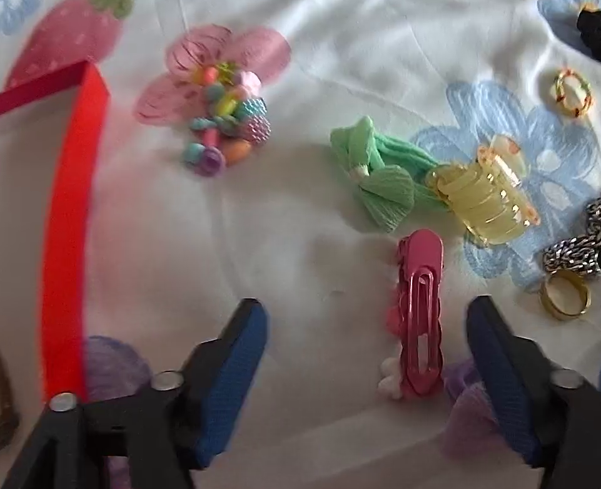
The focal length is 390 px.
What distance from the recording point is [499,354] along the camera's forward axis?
8.0 cm

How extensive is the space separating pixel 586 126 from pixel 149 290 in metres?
0.230

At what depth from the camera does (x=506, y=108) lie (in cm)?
16.7

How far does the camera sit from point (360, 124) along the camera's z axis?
141 mm

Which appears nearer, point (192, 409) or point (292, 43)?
point (192, 409)

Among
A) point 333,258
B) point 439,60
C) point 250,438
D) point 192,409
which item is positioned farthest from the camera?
point 439,60

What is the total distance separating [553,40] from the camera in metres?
0.176

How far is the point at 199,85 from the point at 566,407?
19.2cm

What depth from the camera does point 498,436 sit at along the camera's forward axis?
0.328ft

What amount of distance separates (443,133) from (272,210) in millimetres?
83

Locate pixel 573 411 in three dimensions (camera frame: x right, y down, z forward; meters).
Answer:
(0.052, 0.035, 0.057)

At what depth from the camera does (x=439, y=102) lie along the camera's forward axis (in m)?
0.167

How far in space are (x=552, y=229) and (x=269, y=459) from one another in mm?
148

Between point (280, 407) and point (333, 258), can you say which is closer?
point (280, 407)

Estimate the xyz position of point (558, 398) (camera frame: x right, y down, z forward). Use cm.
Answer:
(5.1, 3.4, 6.2)

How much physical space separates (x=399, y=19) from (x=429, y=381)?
0.187 meters

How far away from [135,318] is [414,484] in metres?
0.113

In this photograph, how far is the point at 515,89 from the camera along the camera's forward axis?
6.73 inches

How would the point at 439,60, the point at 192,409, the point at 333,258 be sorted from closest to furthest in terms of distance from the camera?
the point at 192,409 < the point at 333,258 < the point at 439,60

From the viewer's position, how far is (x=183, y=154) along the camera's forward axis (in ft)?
0.535

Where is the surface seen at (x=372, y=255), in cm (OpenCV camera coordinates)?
(2.6, 0.4, 14.1)

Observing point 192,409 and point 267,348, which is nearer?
point 192,409

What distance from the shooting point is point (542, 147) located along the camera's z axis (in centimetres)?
16.0
